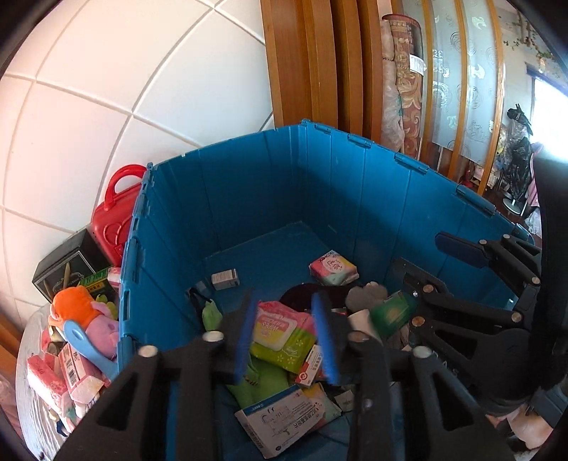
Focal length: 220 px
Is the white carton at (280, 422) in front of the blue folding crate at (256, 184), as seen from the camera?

yes

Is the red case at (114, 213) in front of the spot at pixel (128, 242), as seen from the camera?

no

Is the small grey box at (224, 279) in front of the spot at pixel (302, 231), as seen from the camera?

yes

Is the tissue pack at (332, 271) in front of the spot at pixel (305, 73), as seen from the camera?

yes

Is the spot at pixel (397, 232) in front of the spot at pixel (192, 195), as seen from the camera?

yes

